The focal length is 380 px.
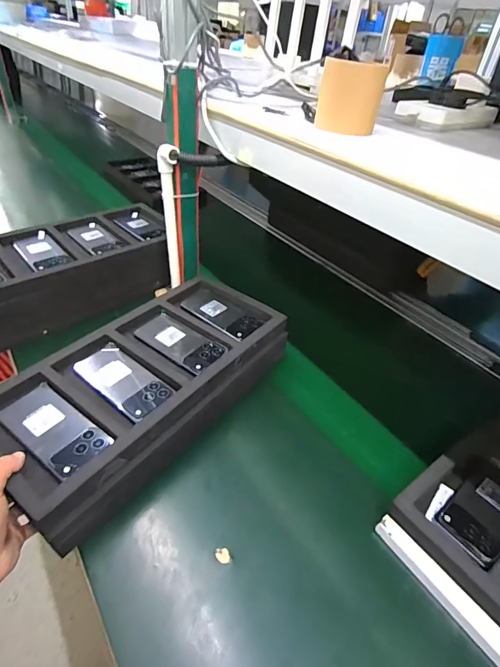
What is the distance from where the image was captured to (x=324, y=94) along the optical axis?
0.49 metres

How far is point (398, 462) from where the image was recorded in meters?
0.56

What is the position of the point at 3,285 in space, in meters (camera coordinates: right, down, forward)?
(-0.418, -0.081, 0.648)

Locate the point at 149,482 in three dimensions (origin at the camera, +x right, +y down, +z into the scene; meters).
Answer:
(-0.140, 0.207, 0.530)

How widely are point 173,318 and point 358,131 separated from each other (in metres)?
0.40

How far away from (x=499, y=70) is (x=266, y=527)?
2.394 feet

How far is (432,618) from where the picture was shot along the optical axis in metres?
0.43

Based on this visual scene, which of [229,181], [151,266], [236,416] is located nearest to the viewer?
[236,416]

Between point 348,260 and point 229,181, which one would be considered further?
point 229,181

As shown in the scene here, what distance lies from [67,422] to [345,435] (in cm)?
39.6

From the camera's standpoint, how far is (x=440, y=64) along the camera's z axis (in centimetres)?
87.9

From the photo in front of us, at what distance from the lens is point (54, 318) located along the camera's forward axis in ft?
2.40

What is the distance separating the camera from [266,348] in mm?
638

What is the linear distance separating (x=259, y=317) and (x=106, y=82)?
3.387 feet

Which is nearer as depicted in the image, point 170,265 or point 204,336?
point 204,336

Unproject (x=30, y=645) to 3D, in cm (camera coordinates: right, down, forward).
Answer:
(-54.5, 77.5, 94.9)

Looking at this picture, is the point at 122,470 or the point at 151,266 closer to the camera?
the point at 122,470

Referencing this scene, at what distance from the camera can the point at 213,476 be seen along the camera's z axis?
0.57m

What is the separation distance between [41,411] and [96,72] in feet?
3.73

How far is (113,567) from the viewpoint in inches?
18.89

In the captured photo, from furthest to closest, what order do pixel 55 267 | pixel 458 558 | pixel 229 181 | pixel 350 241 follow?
1. pixel 229 181
2. pixel 350 241
3. pixel 55 267
4. pixel 458 558

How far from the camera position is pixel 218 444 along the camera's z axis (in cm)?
58.4

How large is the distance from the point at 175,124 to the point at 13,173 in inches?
73.55
